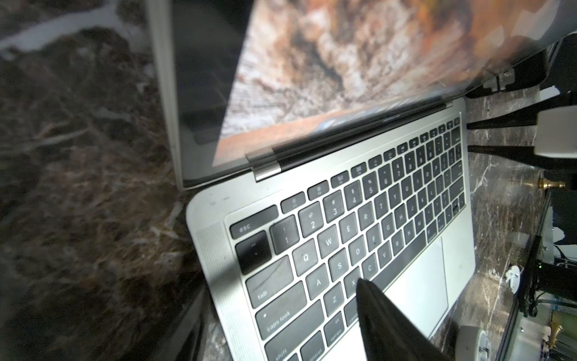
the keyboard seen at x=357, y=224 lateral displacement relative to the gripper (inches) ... 2 right
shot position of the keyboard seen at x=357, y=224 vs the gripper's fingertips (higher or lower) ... higher
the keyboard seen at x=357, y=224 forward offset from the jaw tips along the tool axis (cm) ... 5
